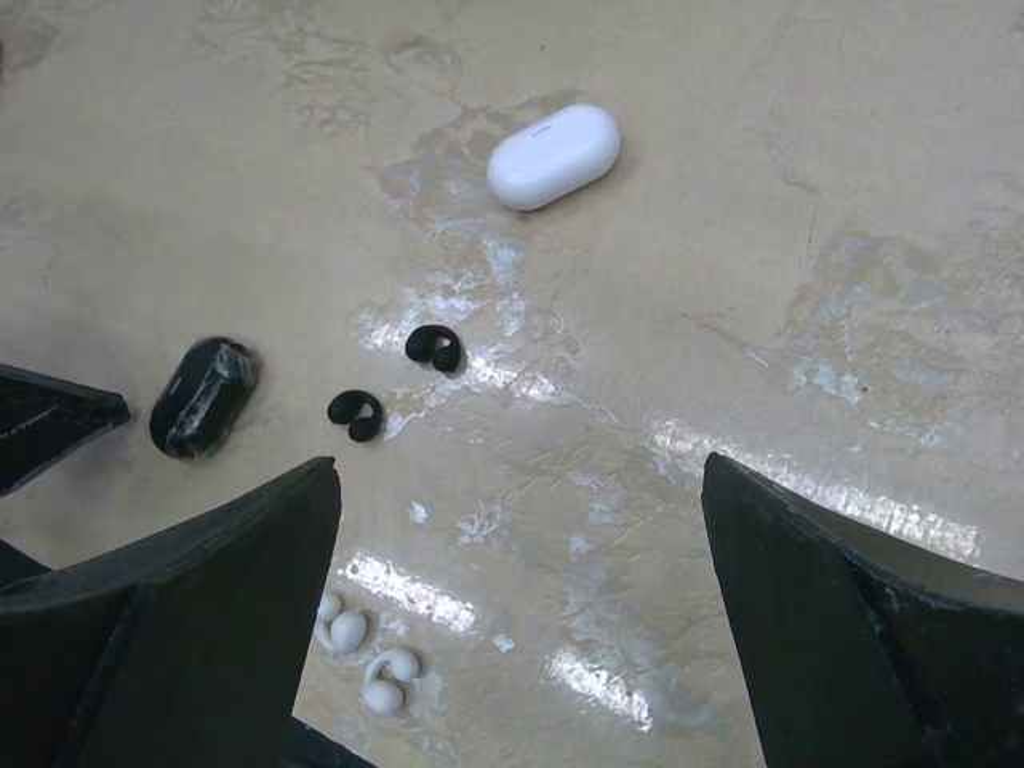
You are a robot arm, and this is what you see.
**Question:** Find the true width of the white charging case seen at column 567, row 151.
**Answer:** 3.6 centimetres.

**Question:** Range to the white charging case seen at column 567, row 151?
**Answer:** 29.2 centimetres.

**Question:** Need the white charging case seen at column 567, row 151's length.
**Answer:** 6.6 centimetres.

